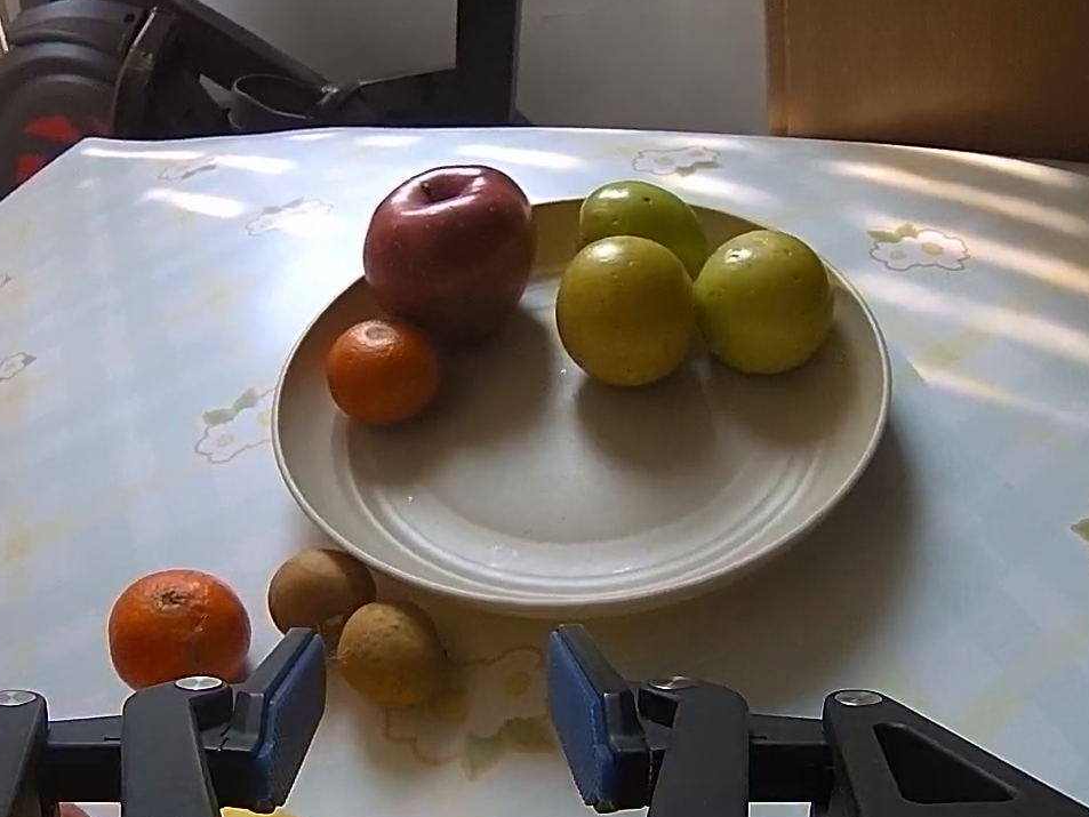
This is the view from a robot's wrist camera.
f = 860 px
Prompt: If the image is covered over from the bottom upward, is the red apple hidden before the small brown round fruit at pixel column 390, row 654?
Response: no

Prompt: Which of the red apple or the small brown round fruit at pixel column 390, row 654 would be the wrong answer to 'which is smaller in real life?'
Response: the red apple

